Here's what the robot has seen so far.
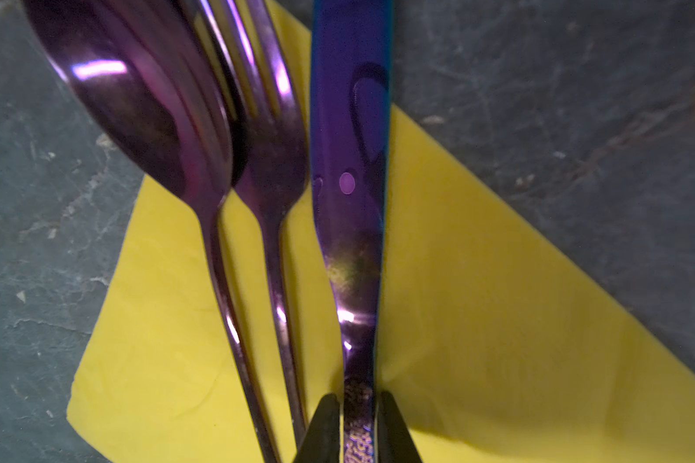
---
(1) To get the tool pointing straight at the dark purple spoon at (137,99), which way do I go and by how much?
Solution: Left 4.8 cm, then up 8.5 cm.
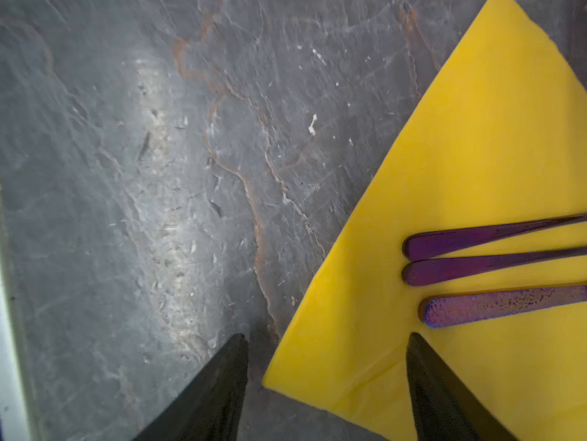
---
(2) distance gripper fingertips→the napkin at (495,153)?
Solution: ~12.2 cm.
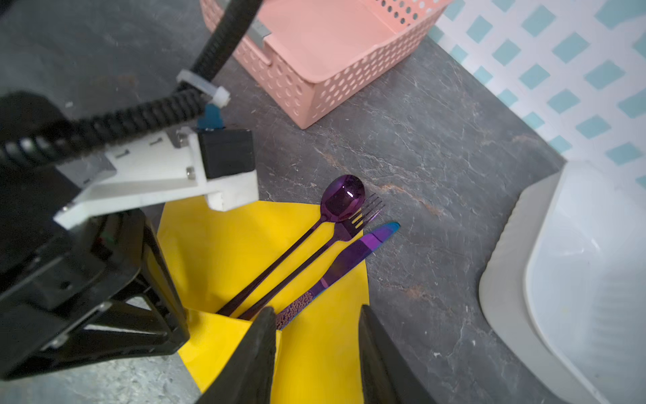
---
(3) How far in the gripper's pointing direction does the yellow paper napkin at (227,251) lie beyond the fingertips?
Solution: ~10.4 cm.
